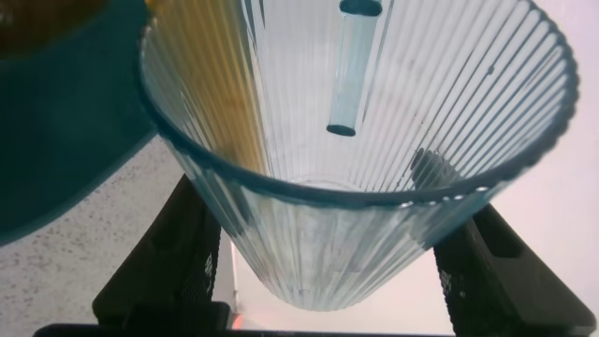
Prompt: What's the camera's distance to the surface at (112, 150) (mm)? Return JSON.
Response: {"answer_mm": 139}

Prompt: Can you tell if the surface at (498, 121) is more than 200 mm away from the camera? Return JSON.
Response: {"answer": false}

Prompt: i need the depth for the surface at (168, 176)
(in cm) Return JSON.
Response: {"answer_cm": 33.9}

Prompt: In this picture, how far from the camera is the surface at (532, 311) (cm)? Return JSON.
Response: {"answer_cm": 6.5}

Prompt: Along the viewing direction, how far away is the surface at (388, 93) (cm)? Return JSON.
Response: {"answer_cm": 13.1}

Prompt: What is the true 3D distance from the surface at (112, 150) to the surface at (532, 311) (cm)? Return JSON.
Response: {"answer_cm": 15.9}

